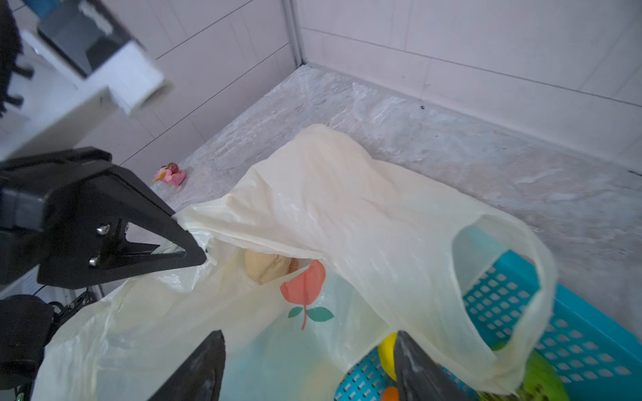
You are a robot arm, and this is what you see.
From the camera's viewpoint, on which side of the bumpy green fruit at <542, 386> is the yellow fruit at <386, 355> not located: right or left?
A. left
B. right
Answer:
B
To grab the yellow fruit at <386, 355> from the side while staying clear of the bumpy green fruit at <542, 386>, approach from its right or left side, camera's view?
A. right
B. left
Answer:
B
